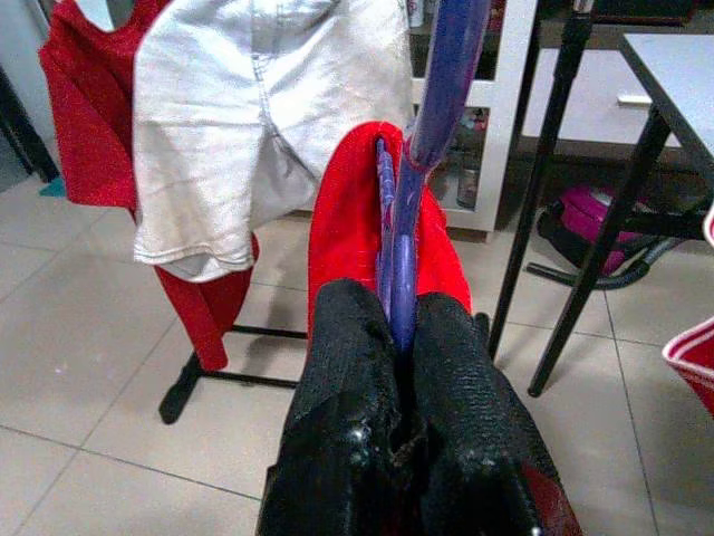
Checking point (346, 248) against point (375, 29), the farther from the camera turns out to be point (375, 29).
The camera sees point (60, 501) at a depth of 840 mm.
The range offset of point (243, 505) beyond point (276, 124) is 227 mm.
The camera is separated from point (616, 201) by 650 mm.
